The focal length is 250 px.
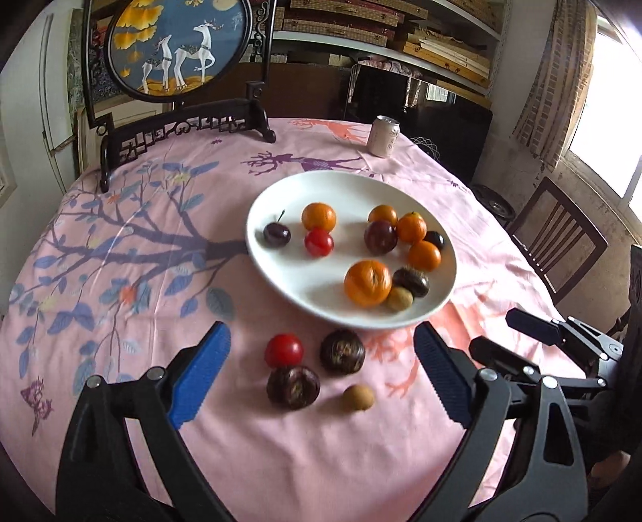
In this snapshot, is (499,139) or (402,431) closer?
(402,431)

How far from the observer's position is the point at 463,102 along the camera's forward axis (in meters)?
1.046

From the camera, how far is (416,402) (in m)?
0.183

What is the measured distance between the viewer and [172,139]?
18.14 inches

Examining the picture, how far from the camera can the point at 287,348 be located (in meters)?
0.180

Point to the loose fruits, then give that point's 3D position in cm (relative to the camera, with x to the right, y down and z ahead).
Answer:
[293,387], at (-2.0, 9.5, 15.8)

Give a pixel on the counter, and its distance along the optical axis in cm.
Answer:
[120,281], 21.1 cm

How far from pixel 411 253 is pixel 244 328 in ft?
0.661

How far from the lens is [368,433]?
160 millimetres

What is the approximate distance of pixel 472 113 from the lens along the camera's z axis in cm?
108.8

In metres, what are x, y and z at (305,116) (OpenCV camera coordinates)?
(-0.078, -0.684, 1.083)

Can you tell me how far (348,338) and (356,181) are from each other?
24.8 centimetres

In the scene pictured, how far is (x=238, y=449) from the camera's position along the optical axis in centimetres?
13.6

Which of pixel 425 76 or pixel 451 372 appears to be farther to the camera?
pixel 425 76

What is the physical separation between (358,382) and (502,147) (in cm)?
171.5

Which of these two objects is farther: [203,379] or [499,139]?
[499,139]

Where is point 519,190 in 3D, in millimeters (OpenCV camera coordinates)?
(1252, -401, 1140)

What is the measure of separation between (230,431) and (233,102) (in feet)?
1.872

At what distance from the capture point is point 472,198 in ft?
1.495
